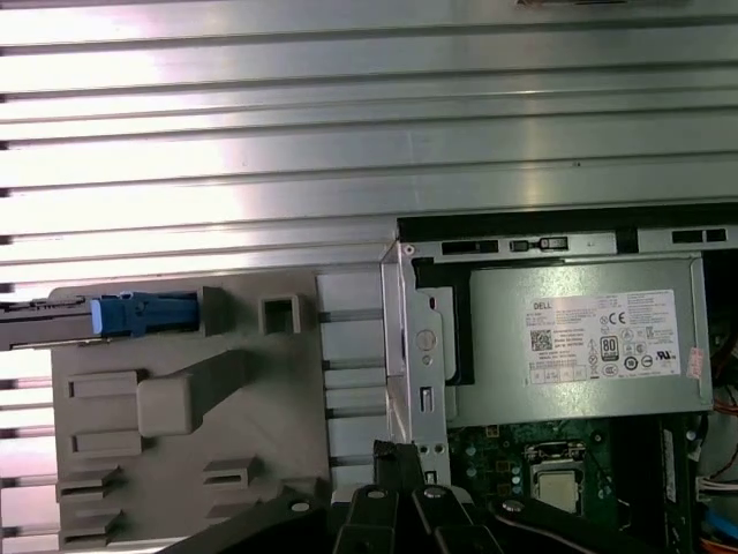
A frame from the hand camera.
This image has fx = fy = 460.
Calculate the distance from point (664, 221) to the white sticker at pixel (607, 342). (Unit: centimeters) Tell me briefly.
approx 6.4 centimeters
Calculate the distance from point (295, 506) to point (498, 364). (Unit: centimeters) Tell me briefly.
approx 14.3 centimeters
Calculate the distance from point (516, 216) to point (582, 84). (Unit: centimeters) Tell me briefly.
approx 25.4 centimeters
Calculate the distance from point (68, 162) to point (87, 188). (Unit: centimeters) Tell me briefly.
approx 2.7 centimeters
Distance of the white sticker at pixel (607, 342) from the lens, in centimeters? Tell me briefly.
The depth is 22.4 centimeters.
